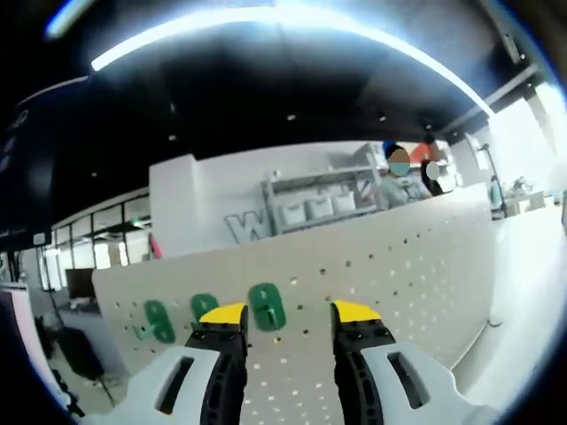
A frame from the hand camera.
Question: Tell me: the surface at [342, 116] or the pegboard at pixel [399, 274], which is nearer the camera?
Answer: That would be the pegboard at pixel [399, 274].

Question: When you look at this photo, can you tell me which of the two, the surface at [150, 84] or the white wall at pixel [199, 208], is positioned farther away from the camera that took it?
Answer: The white wall at pixel [199, 208] lies farther out.

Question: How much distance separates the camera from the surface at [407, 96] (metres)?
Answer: 2.079 metres from the camera.

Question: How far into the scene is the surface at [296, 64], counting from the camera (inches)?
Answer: Looks like 59.7 inches.

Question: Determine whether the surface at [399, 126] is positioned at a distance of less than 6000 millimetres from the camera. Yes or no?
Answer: yes

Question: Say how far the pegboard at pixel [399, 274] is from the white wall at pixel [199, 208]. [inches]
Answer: I get 99.7 inches.

